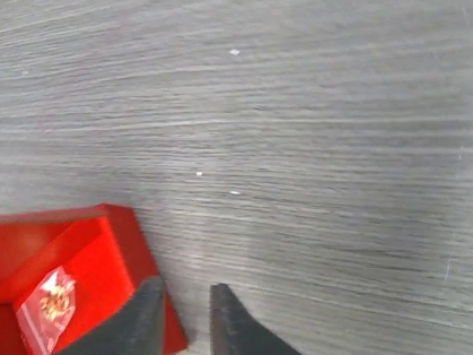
Teleop check — nudging the hand 0.04 meters forward, would it still be short of the snack bag @ <45, 314>? Format: JSON Answer: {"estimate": true}
Is the snack bag @ <45, 314> found on the right side of the jaws from the camera's view? Format: JSON Answer: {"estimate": false}
